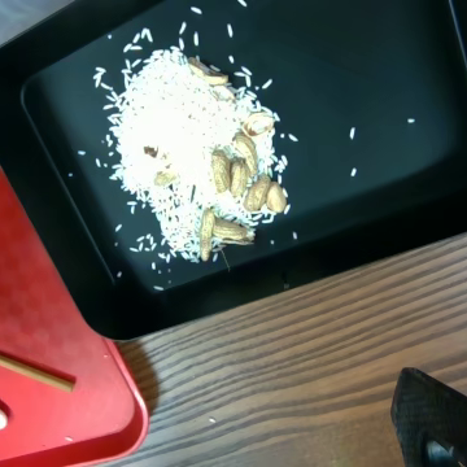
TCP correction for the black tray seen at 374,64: 10.1 cm right; 6.0 cm up.
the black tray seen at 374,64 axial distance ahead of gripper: 18.0 cm.
